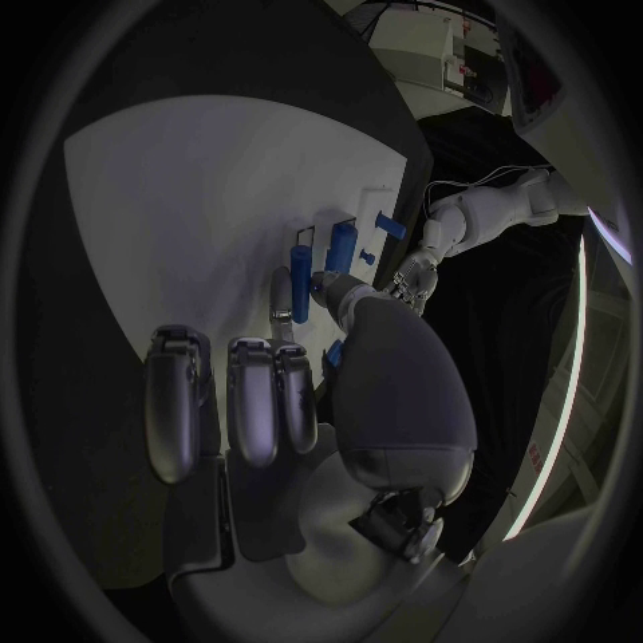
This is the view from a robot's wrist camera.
**From where the camera stands, is the surface at column 346, row 235 or the surface at column 215, row 205 closer?**
The surface at column 215, row 205, I think.

**For the board at column 202, row 228 and the surface at column 350, row 201, which is farther from the camera?**
The surface at column 350, row 201.

**Tell me which of the surface at column 204, row 217 and the surface at column 323, row 332 is more distant from the lens.**
I think the surface at column 323, row 332.

**Work out how much farther the surface at column 355, row 253 lies from the camera than the surface at column 177, row 311 does. No need to be exact.**
Estimated 6 inches.

